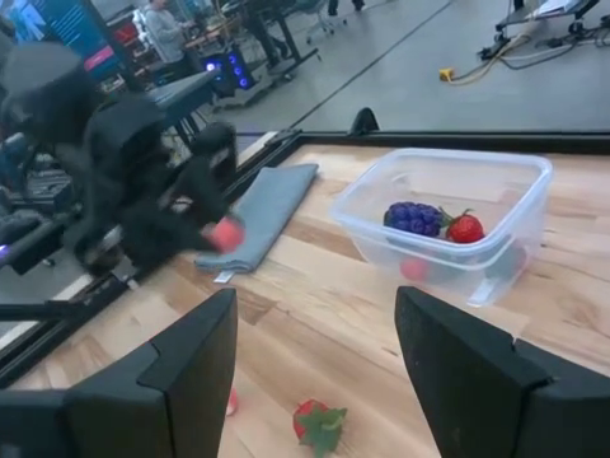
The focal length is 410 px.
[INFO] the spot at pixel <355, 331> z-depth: 40.0 centimeters
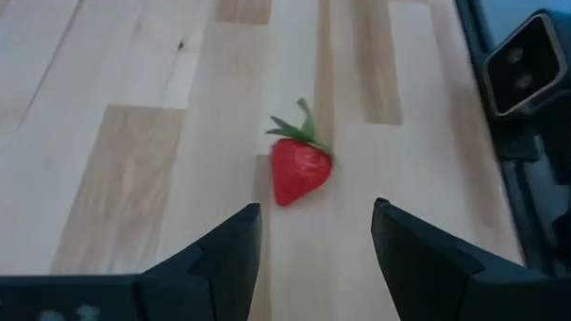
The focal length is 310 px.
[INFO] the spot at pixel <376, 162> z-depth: 17.2 centimeters
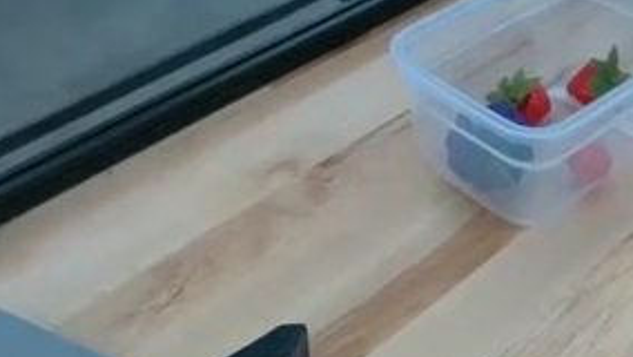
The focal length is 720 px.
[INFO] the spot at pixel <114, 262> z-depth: 42.2 centimeters
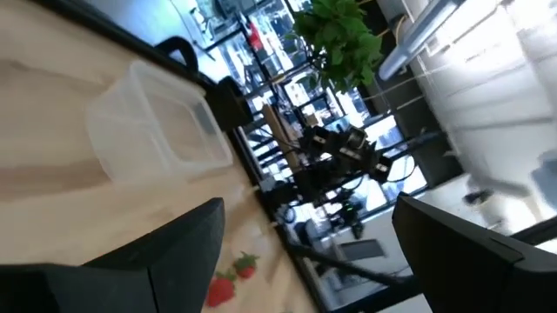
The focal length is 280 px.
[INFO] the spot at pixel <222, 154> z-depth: 41.4 centimeters
